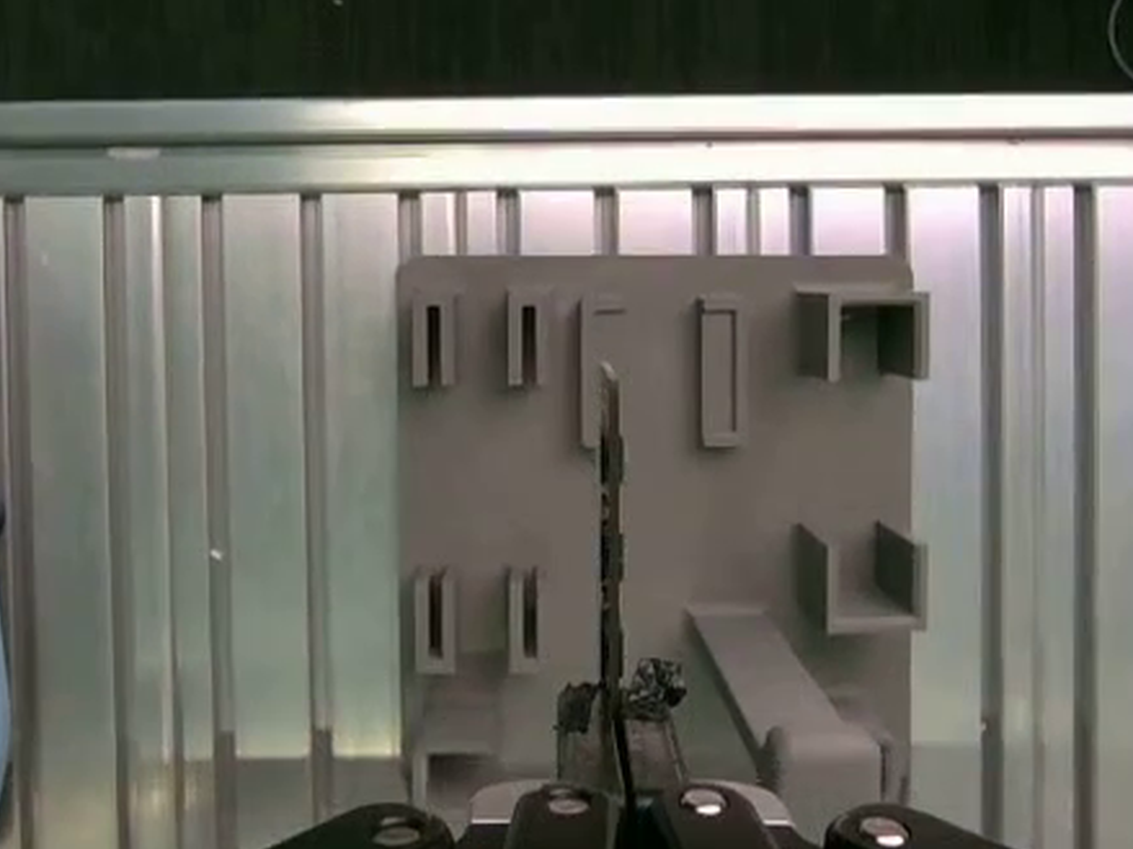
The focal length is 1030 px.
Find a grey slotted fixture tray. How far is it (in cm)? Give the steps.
Position in the image: (775, 569)
Edges: (401, 541), (912, 541)
Size in pixels = 912 - 401 = 511 px
Actual size ≈ 19.7 cm
Distance = focal length · actual size / size in pixels = 1030 · 19.7 / 511 = 39.7 cm
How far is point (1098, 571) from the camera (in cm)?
42.4
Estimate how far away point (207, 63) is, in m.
1.220
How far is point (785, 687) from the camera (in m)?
0.327
